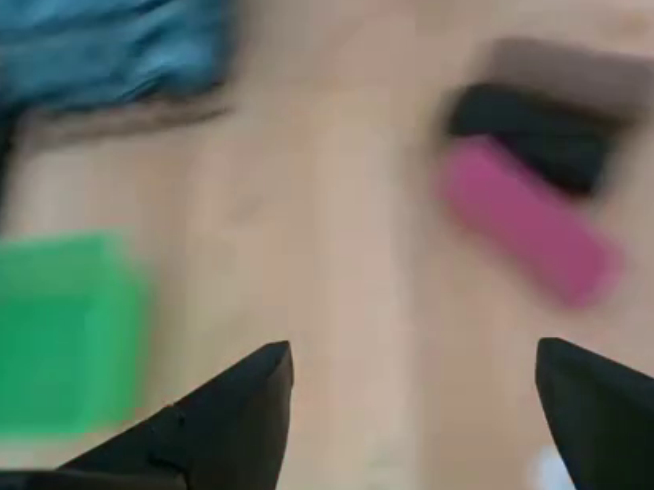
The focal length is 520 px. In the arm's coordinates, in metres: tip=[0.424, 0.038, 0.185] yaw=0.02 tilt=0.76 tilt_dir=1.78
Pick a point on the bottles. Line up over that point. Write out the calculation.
Bottles: at (532, 223)
Going straight down, the gripper lands at: (448, 432)
Error right in the picture ≈ 0.050 m
Error up in the picture ≈ 0.099 m
Picture right, in the arm's axes = (cos(yaw), sin(yaw)) = (cos(0.02), sin(0.02)) = (1.000, 0.020)
Picture up, in the arm's axes = (-sin(yaw), cos(yaw)) = (-0.020, 1.000)
Move = error right · picture right + error up · picture up = 0.050 · (1.000, 0.020) + 0.099 · (-0.020, 1.000) = (0.048, 0.100) m
Target = tip + move = (0.424, 0.038) + (0.048, 0.100) = (0.472, 0.138) m
Length of the move = √(0.048² + 0.100²) = 0.111 m
Lined up to begin with (within 0.02 m)? 0.111 ≥ 0.02, so no
